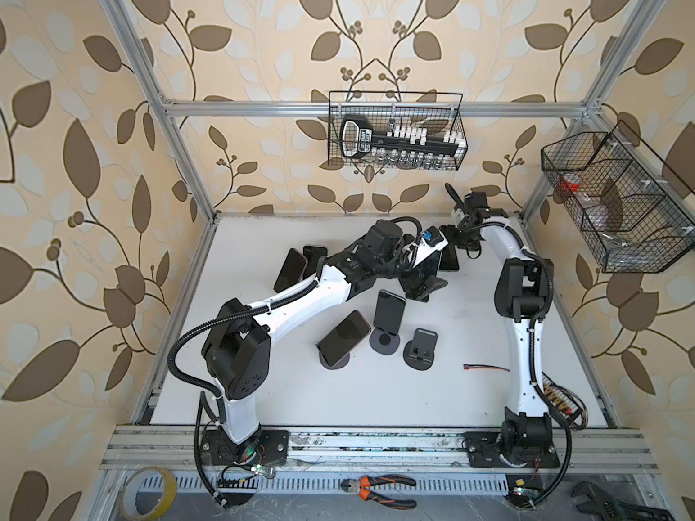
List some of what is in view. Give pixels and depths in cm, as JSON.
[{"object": "green phone", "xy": [392, 307], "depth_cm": 79.4}, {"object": "red capped item in basket", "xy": [570, 181], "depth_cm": 88.8}, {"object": "black socket tool set", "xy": [358, 139], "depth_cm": 86.2}, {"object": "round black stand", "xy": [413, 353], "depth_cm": 84.5}, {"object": "black phone", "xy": [337, 343], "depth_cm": 85.4}]
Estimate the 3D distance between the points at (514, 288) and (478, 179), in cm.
56.7
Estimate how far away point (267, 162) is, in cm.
109.9
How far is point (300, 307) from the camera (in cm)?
52.0
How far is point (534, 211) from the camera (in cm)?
121.2
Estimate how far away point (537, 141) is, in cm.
102.4
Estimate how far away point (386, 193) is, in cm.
120.1
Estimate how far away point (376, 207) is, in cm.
125.4
